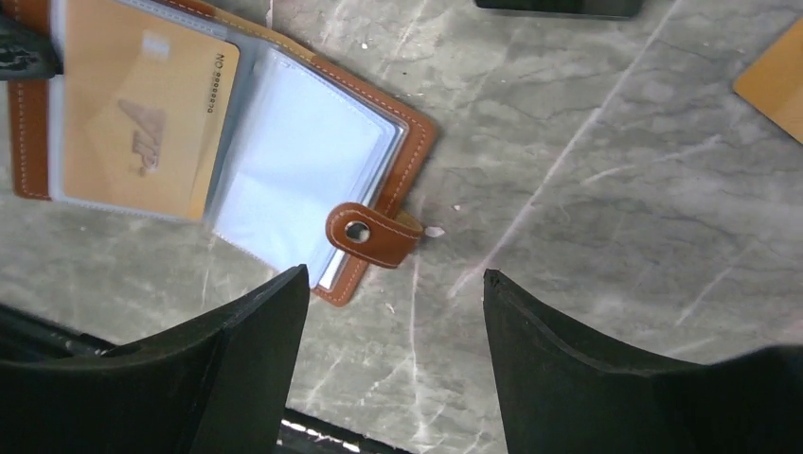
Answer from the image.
Question: A curtain is raised over the photo from its bottom edge. Which of the orange-gold card at pixel [149, 70] or the metal snap stud gets covered first?
Answer: the metal snap stud

Question: Picture a shutter sliding down over the image from the top. Which gets covered first: the orange-gold card at pixel [149, 70] or the metal snap stud?
Answer: the orange-gold card

Question: If a vertical line swept across the image from right to left, which would it hit last: the orange-gold card at pixel [149, 70] or the metal snap stud?
Answer: the orange-gold card

Question: If someone behind the camera can't find the metal snap stud, should I say check to the right or left of the orange-gold card at pixel [149, 70]?
Answer: right

